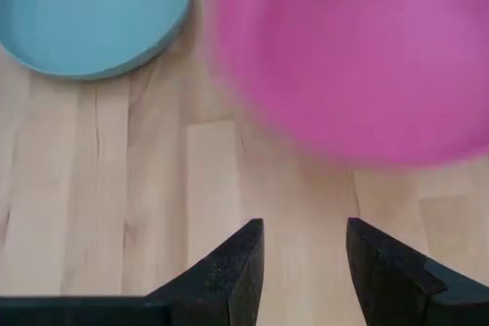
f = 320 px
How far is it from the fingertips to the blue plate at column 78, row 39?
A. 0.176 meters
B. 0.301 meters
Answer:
B.
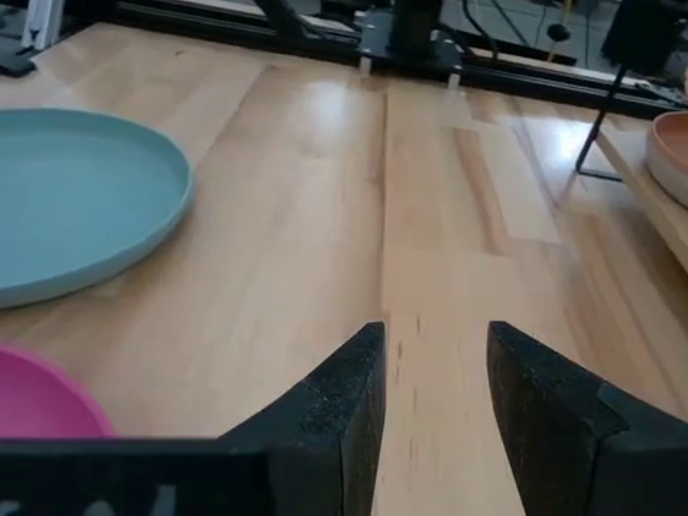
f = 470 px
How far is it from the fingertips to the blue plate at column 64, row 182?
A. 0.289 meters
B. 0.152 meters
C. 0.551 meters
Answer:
A.
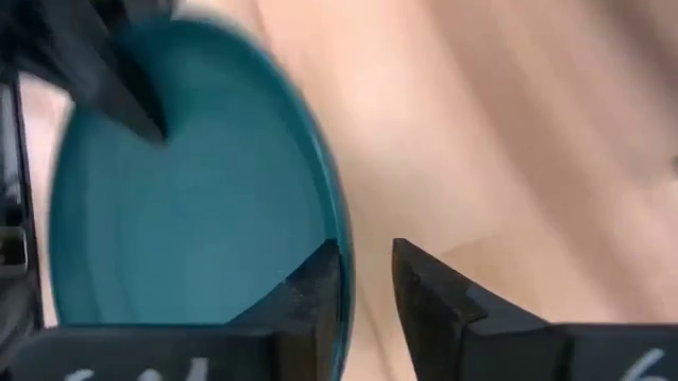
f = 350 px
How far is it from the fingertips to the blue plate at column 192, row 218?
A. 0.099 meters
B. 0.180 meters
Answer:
A.
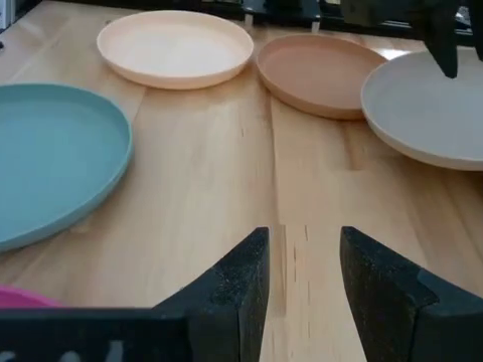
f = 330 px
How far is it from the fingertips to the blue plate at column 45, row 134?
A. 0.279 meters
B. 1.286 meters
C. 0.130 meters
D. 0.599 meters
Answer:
A.
